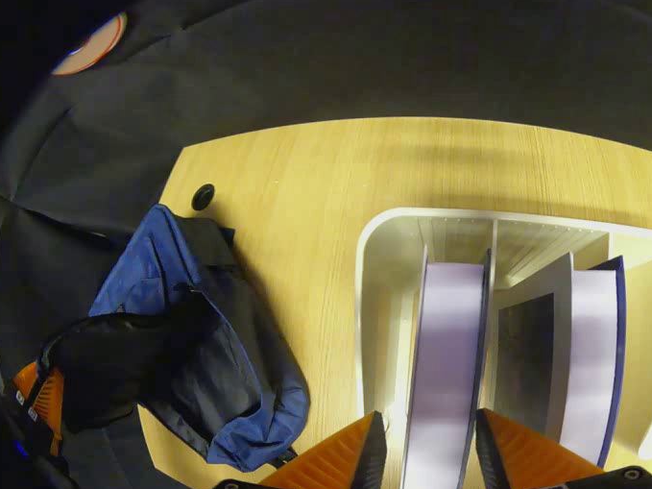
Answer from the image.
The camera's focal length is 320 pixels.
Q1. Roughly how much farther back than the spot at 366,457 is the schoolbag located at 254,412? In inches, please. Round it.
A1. 10

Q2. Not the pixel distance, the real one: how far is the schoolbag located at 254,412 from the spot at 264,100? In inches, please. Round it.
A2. 20

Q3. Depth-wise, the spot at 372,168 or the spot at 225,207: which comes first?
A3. spot at 372,168

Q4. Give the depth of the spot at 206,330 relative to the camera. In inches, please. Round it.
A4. 16

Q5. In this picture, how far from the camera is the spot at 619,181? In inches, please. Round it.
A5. 12

